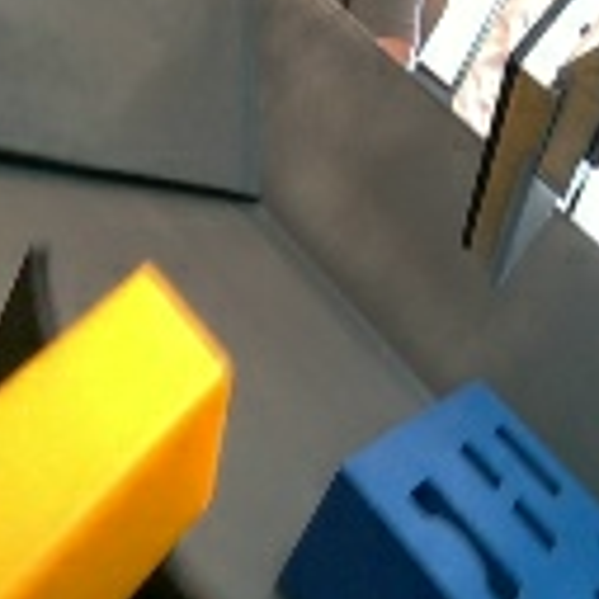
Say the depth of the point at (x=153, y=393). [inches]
The depth is 5.9 in.
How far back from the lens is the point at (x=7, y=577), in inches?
Estimated at 5.0 in.
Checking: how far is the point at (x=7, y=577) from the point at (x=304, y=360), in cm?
Around 35.6 cm.
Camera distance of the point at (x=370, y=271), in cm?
About 61.3 cm from the camera.
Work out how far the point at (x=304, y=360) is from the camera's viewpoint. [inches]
Roughly 18.9 in.
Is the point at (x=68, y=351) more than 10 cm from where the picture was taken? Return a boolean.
True
